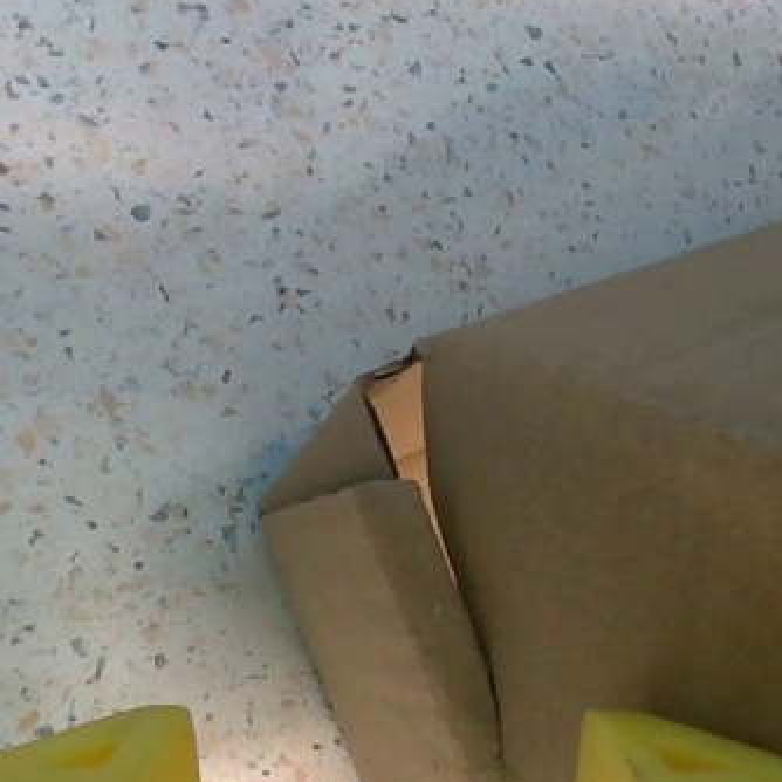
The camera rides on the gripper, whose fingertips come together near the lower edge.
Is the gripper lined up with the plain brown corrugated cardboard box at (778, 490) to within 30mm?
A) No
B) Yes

A

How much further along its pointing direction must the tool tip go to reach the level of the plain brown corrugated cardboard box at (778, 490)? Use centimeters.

0.5cm

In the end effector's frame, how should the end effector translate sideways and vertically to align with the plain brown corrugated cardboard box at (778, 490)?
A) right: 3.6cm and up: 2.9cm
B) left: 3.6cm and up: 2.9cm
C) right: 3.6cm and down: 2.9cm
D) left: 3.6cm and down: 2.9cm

A

